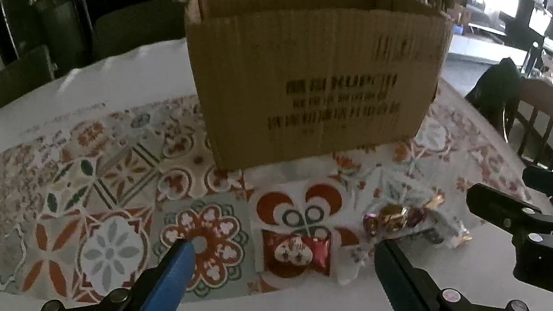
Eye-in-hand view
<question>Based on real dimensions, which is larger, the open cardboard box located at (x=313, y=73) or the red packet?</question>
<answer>the open cardboard box</answer>
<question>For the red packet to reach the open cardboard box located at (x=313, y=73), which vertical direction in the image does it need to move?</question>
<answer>up</answer>
